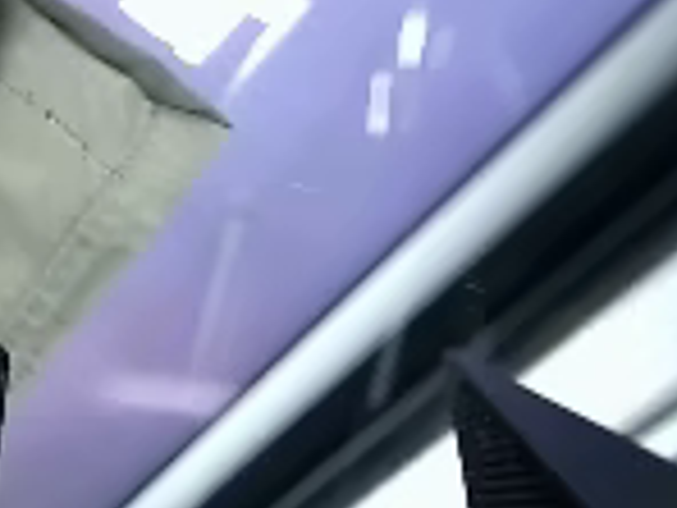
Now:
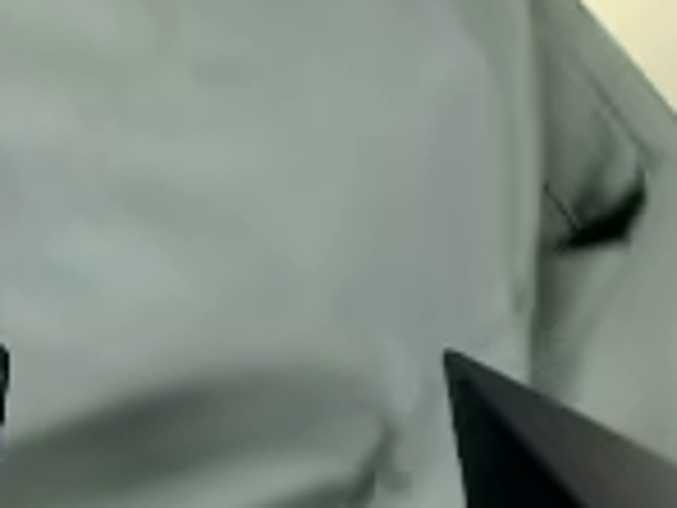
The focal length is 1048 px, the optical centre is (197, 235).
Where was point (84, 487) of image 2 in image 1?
out of view
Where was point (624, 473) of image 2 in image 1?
on the gripper
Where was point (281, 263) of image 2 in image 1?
out of view
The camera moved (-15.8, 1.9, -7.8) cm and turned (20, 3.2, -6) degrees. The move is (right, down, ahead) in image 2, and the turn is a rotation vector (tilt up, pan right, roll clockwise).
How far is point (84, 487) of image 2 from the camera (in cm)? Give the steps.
In image 1: out of view, so can't triangulate
Estimated depth: about 35.0 cm
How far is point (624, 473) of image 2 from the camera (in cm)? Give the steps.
In image 1: it moves with the camera, so can't triangulate
Estimated depth: about 11.8 cm
